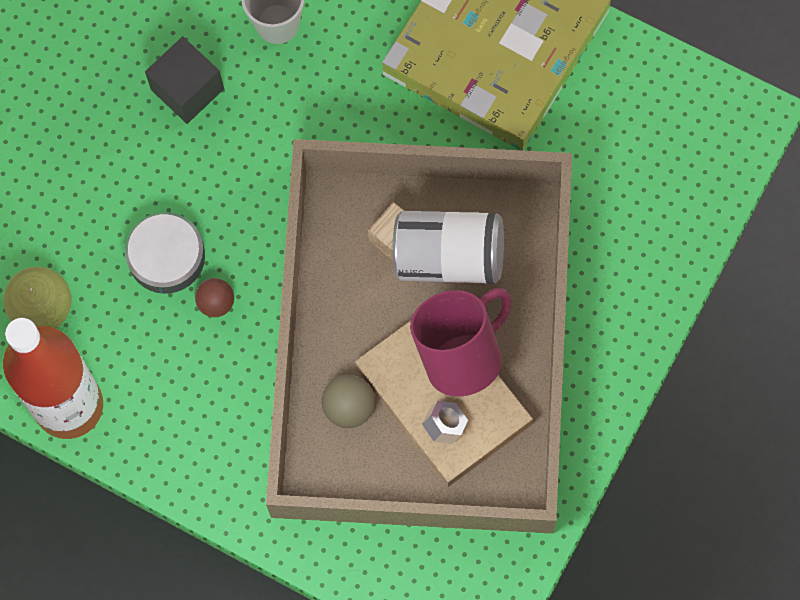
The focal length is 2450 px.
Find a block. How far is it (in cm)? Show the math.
Position in the image: (184, 80)
Opposite edges: (161, 56), (208, 103)
Span in pixels = √((208 − 161)² + (103 − 56)²) = 66 px
Physical span ≈ 7.5 cm
Depth = focal length × physical span ÷ span in pixels = 2450 × 7.5 ÷ 66 = 278.4 cm
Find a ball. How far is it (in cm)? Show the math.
Position in the image: (214, 297)
Opposite edges: (214, 278), (214, 317)
Span in pixels = 317 − 278 = 39 px
Physical span ≈ 4.2 cm
Depth = focal length × physical span ÷ span in pixels = 2450 × 4.2 ÷ 39 = 263.8 cm
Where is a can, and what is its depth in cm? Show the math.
Position in the image: (165, 252)
Opposite edges: (149, 215), (180, 290)
Span in pixels = √((180 − 149)² + (290 − 215)²) = 81 px
Physical span ≈ 8.9 cm
Depth = focal length × physical span ÷ span in pixels = 2450 × 8.9 ÷ 81 = 269.2 cm
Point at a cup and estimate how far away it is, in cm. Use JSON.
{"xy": [274, 18], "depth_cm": 275.6}
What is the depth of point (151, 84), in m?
2.71
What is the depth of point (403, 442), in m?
2.62
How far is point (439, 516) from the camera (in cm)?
254.0
